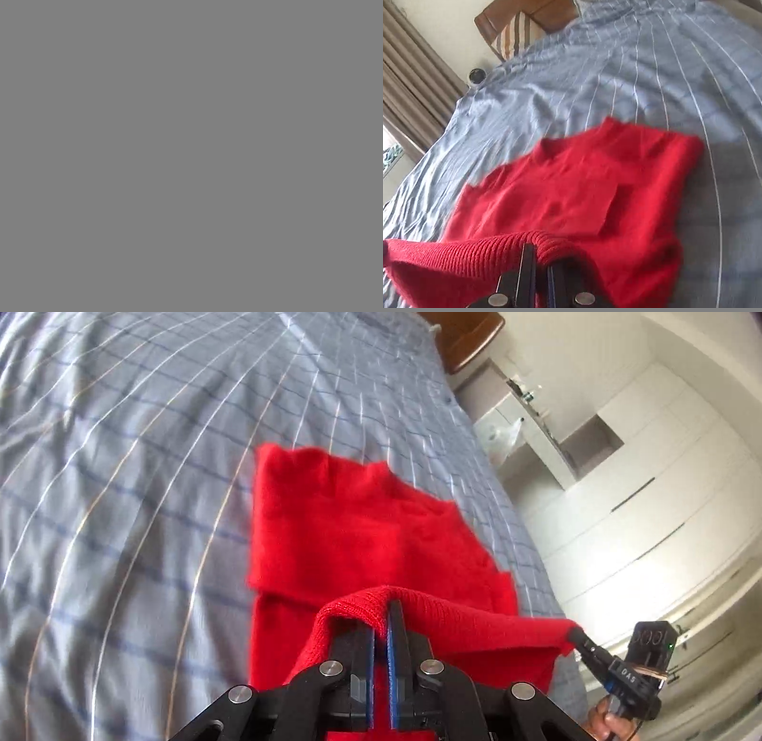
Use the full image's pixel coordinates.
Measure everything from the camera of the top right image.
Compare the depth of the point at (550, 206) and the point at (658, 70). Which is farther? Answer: The point at (658, 70)
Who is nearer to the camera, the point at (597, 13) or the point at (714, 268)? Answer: The point at (714, 268)
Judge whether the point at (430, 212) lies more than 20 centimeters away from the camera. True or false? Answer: True
